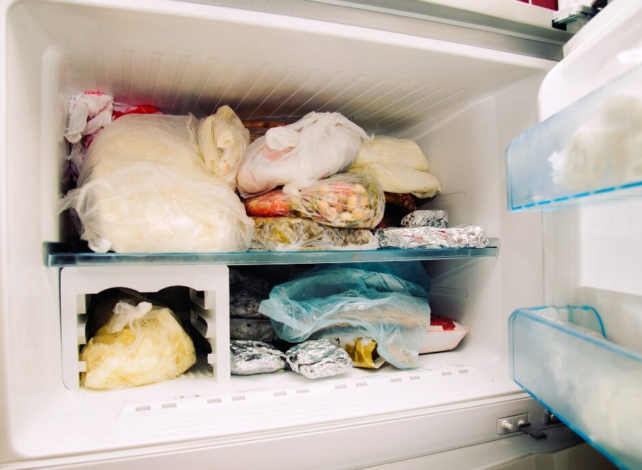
Operator: Check whether the width of the pale yellow food bundle located at (136, 349) is under 2.1 inches. (Y/N)
Robot: N.
Operator: Check whether the width of the frozen food package located at (154, 192) is under 3 inches. (Y/N)
Robot: N.
Operator: Distance between the aluminum foil wrapped packet located at (432, 237) and the blue plastic bag located at (353, 309) please
(Unit: inches) No need to be exact. Reply in plain English.
Robot: Taking depth into account, the aluminum foil wrapped packet located at (432, 237) and the blue plastic bag located at (353, 309) are 5 inches apart.
Operator: What is the real-world size of the aluminum foil wrapped packet located at (432, 237) at its longest, in inches? No need to be exact. Reply in plain English.
Robot: Along its longest axis, the aluminum foil wrapped packet located at (432, 237) measures 5 inches.
Operator: What's the z-distance of the blue plastic bag located at (353, 309) from the camera, in inches? No need to be exact. Reply in plain English.
Robot: Relative to the camera, the blue plastic bag located at (353, 309) sits at a depth of 29 inches.
